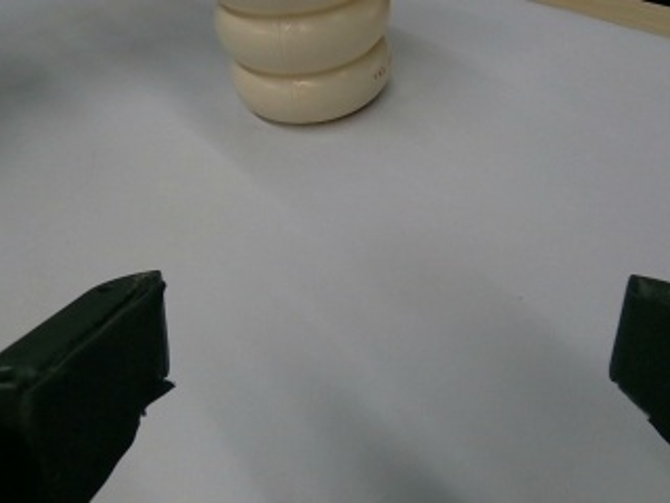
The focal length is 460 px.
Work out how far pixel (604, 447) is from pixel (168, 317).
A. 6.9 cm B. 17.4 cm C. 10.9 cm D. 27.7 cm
B
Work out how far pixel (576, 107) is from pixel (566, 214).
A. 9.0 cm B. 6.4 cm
A
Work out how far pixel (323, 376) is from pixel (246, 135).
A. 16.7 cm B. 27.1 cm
A
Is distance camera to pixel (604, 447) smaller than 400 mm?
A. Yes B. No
A
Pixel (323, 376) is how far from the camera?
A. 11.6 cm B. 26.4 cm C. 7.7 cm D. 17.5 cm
D
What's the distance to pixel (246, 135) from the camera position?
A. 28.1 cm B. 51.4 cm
A
